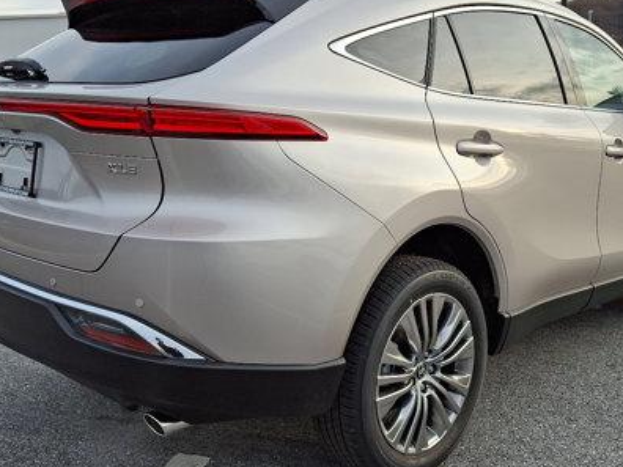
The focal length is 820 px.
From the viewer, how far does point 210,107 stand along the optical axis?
2.36 m

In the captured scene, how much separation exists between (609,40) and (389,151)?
2.16 m

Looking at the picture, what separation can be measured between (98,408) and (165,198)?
1.58 m

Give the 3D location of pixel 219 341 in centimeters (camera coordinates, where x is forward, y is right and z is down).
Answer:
(242, -27, 32)

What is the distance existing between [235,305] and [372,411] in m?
0.66

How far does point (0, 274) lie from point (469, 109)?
1.77 metres

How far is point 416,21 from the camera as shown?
118 inches

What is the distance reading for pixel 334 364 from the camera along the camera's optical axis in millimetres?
2560

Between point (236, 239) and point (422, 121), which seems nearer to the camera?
point (236, 239)

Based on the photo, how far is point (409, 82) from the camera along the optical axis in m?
2.87

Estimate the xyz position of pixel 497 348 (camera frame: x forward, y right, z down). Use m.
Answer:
(3.33, 0.76, 0.47)

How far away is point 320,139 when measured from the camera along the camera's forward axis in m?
2.49

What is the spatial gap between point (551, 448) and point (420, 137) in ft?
4.48

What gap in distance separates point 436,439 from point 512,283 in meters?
0.69

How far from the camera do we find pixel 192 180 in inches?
94.5

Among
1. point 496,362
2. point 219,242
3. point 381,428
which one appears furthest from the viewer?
point 496,362

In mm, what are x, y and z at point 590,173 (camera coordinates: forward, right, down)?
(3644, 1253, -268)

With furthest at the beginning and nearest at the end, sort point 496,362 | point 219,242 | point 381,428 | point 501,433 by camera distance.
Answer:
point 496,362, point 501,433, point 381,428, point 219,242

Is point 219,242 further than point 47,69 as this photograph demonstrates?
No

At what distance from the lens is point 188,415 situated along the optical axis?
100 inches

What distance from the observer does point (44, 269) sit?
2.70 metres

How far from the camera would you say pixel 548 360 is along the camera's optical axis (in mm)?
4167
